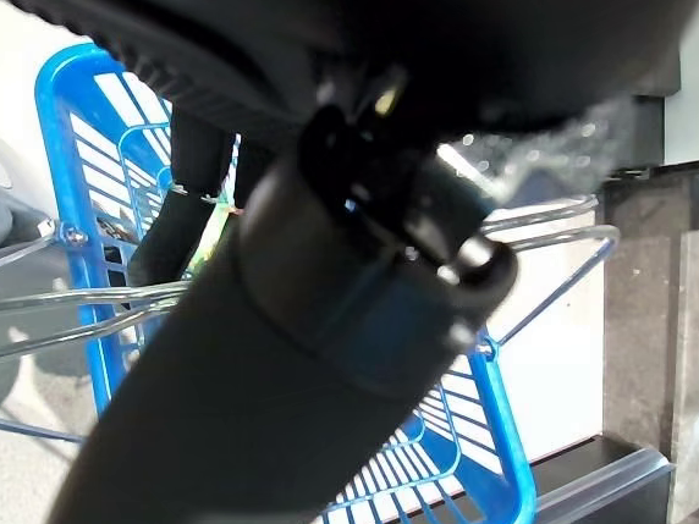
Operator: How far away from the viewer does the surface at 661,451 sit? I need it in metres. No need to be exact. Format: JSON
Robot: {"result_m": 0.70}
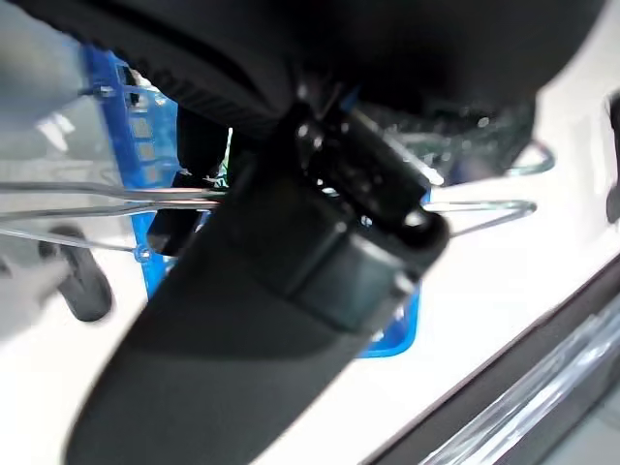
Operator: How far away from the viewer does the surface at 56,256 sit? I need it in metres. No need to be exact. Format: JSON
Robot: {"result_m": 0.45}
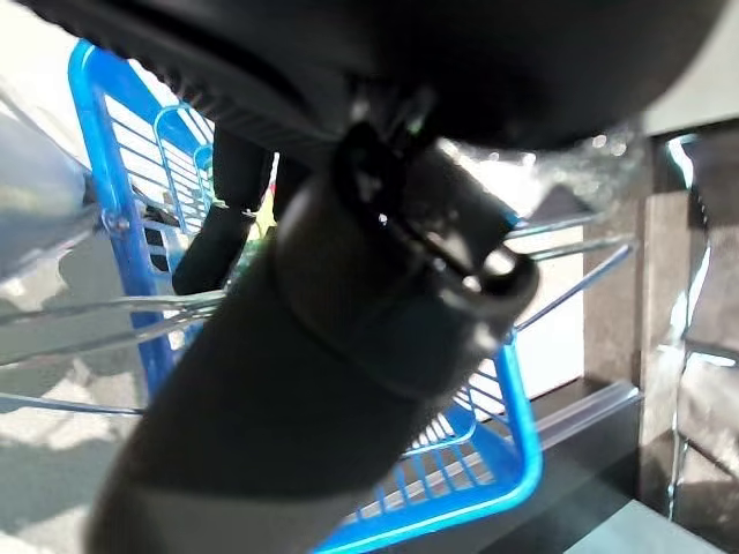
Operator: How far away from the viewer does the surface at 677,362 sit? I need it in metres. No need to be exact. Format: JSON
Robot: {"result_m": 0.82}
